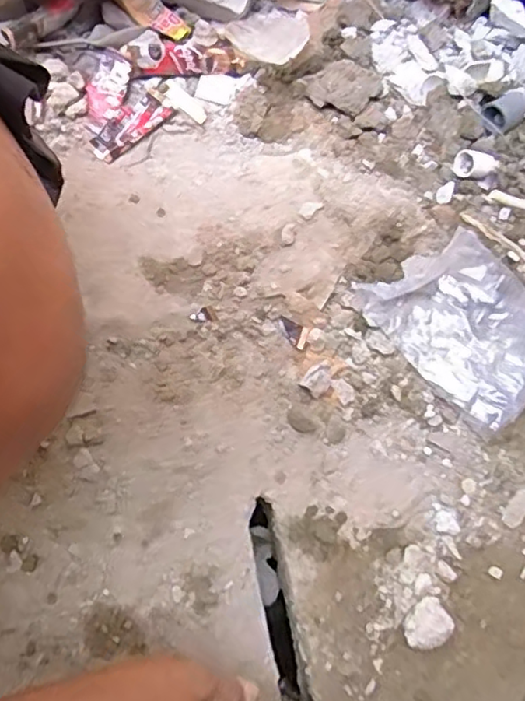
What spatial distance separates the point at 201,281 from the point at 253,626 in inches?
10.78

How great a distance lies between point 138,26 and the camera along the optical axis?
0.582 m

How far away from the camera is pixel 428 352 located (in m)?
0.578

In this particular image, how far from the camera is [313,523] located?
565 mm

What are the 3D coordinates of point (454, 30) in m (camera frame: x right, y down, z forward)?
(0.206, -0.341, 0.623)

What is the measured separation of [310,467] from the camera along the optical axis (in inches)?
22.56

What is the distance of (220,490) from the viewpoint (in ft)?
1.838

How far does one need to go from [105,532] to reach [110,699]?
17.1cm

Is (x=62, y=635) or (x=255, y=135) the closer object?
(x=62, y=635)

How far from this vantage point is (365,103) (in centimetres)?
59.6

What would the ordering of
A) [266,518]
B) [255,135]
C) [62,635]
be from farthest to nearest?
[266,518]
[255,135]
[62,635]

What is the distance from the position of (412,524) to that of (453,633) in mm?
77

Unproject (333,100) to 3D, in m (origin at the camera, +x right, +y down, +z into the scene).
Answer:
(0.071, -0.251, 0.594)

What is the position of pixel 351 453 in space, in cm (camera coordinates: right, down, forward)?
(7.4, 8.0, 57.9)

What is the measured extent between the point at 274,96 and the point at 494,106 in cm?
21.4

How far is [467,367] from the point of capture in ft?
1.870

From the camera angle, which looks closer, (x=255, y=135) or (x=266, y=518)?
(x=255, y=135)

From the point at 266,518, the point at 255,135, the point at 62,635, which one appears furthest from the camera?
the point at 266,518

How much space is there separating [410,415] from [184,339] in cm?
20.7

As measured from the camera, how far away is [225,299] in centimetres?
56.9

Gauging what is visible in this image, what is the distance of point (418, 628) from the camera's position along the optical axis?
546 millimetres

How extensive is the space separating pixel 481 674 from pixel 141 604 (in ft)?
0.862
